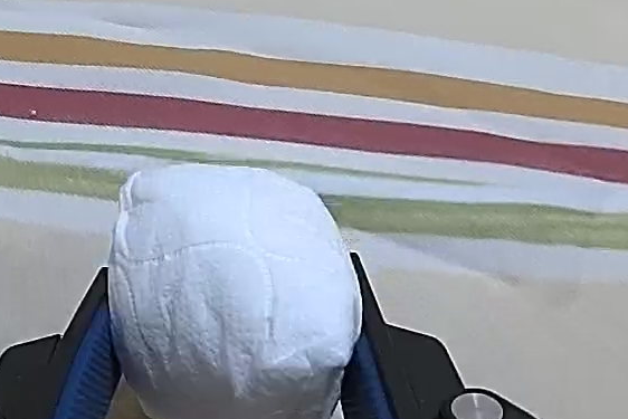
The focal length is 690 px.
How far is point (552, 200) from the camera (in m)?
0.162
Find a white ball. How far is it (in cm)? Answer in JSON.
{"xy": [231, 273], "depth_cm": 9.6}
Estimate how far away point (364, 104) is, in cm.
18.3
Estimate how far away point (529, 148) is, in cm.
17.4
